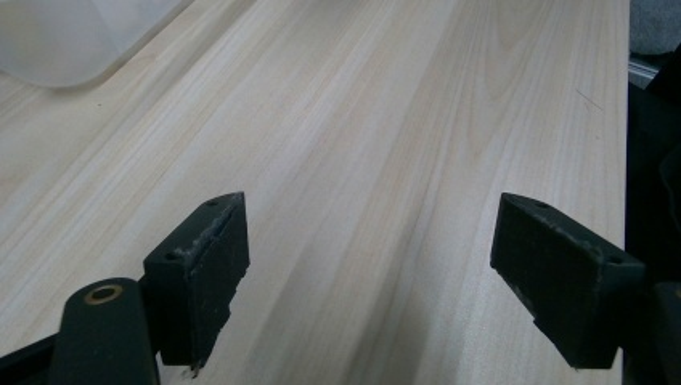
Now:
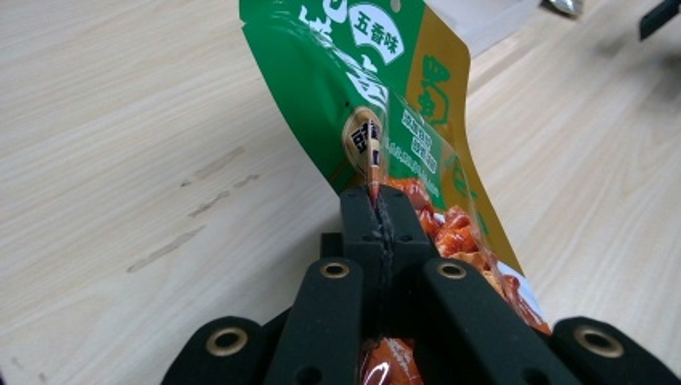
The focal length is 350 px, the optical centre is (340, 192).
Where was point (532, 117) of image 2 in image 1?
[316, 62]
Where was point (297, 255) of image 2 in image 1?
out of view
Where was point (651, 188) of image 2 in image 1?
[513, 124]
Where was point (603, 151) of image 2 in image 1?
[435, 84]
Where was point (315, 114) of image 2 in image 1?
out of view
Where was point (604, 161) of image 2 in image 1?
[439, 101]
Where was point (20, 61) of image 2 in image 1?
out of view
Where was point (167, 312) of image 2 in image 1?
out of view
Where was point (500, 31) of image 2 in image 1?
out of view
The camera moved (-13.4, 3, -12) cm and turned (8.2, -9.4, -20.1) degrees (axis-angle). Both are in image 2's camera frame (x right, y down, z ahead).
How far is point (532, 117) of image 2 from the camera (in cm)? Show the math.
Same point in image 1: (316, 62)
Lens distortion: small
With the camera's turn undone = (316, 62) rotated by (-8.2, 9.4, 20.1) degrees = (409, 124)
Parallax in x = 409 - 532 = -123 px
Pixels from centre = 409 - 340 = 69 px
Depth = (focal length · move right - pixels from centre · move ahead) / parallax = (350 · (-13.4) - 69 · (-12)) / (-123) = (-4690 - (-828)) / (-123) = -3862 / (-123) = 31.4 cm
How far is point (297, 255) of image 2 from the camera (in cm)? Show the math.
Same point in image 1: out of view, so can't triangulate
Depth by eye ≈ 21.4 cm
